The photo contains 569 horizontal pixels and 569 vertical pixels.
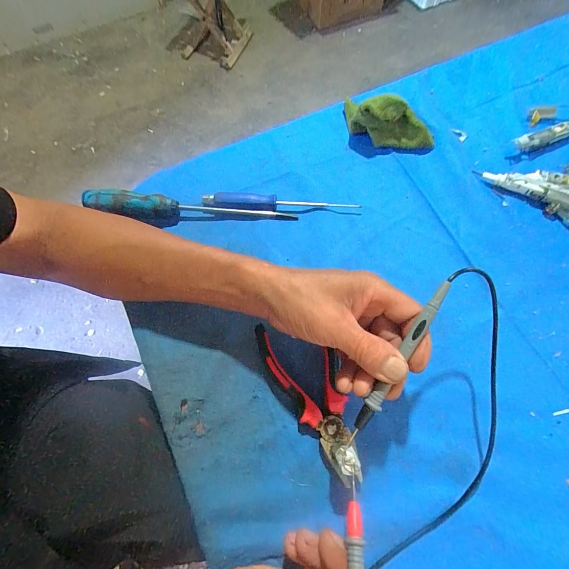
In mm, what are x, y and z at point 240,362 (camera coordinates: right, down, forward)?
(-45, 80, 305)

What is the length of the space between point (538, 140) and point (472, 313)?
264 millimetres

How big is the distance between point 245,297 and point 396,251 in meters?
0.20

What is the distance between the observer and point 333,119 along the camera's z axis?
440 millimetres

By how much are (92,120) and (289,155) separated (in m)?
1.42

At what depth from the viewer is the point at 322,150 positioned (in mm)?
410

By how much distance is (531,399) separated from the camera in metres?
0.28

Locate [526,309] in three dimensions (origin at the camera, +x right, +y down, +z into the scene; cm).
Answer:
(25.7, 2.6, 31.9)

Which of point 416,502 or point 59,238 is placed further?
point 59,238

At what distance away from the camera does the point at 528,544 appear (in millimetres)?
245

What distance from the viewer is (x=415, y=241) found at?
1.176ft

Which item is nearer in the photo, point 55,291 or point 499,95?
point 499,95

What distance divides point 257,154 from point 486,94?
1.209 ft

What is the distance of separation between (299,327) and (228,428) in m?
0.13

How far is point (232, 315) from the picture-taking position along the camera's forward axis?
0.31 m

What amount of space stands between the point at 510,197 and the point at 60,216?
0.51 meters

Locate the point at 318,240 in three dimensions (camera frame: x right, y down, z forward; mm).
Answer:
(41, -53, 360)

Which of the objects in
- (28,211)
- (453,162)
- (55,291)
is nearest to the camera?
(28,211)

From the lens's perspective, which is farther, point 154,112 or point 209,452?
point 154,112

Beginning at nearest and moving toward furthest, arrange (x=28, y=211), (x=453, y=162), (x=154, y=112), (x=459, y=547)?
1. (x=459, y=547)
2. (x=28, y=211)
3. (x=453, y=162)
4. (x=154, y=112)

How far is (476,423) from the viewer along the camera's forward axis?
0.907 feet

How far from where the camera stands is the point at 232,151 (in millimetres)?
414

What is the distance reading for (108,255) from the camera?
0.925ft
